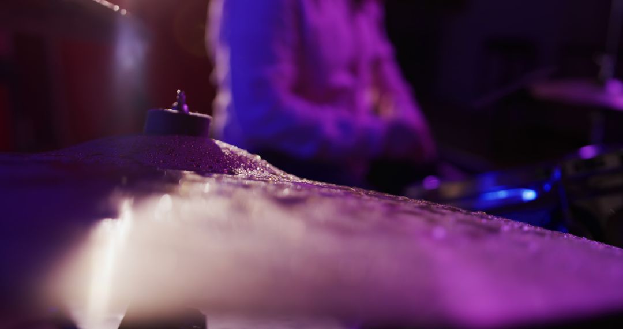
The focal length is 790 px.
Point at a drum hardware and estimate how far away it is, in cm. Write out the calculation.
Position in the image: (177, 120)
Edge pixels: (147, 119), (211, 122)
Size in the image = sqrt((211 - 147)**2 + (122 - 119)**2) = 64 px
True size ~ 3.8 cm
Distance from the camera = focal length * true size / size in the image = 790 * 3.8 / 64 = 46.9 cm
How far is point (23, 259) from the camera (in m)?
0.35
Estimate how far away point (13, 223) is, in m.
0.36
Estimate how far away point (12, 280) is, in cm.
35.0
